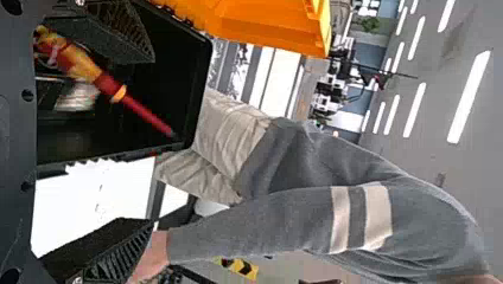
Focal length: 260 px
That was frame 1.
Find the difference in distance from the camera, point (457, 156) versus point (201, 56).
298cm behind.
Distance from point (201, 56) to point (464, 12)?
Best guess: 621cm.
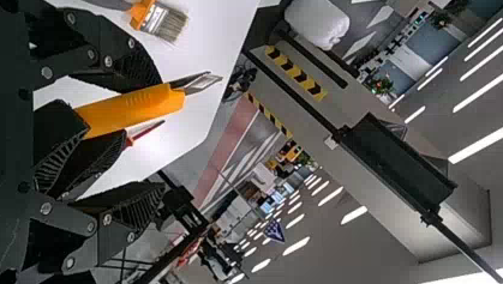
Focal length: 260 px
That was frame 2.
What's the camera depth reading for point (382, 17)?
That's 629cm.
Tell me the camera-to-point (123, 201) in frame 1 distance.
I'd say 53cm.
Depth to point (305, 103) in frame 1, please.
735cm from the camera.
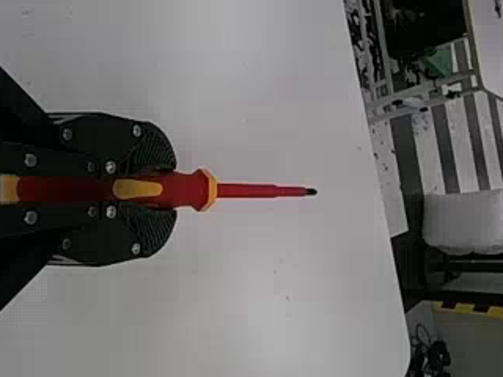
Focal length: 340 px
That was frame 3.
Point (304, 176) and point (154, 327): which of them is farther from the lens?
That's point (304, 176).
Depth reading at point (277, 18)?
Estimated at 39cm.
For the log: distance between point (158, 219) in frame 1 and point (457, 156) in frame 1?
Estimated: 375cm.
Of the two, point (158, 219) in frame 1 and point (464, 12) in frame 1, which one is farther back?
Point (464, 12) in frame 1 is the farther one.
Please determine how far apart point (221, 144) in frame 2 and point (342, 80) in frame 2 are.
They're about 240cm apart.
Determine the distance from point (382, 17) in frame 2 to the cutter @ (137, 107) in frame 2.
About 759cm apart.
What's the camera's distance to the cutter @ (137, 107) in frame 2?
The camera is 16cm from the cutter @ (137, 107) in frame 2.
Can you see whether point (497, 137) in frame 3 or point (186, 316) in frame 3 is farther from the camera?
It would be point (497, 137) in frame 3.
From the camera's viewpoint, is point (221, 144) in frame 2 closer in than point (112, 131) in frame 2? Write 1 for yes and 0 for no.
0
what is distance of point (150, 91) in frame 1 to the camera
The depth is 45cm.
